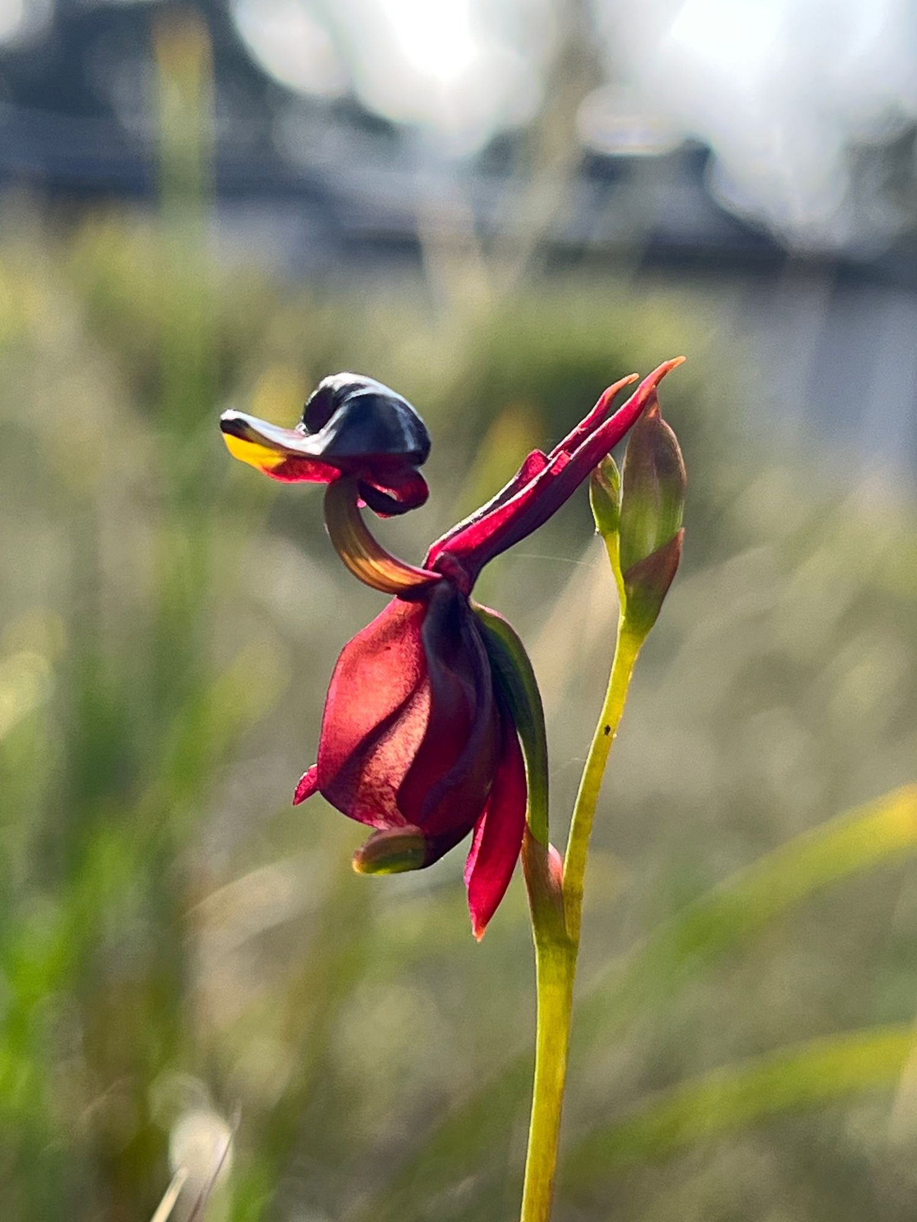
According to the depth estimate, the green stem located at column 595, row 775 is 78 mm from the camera.
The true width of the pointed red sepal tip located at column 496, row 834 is 2 mm.
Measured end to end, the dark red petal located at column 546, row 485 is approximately 16 mm.
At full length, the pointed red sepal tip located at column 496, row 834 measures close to 10 mm.
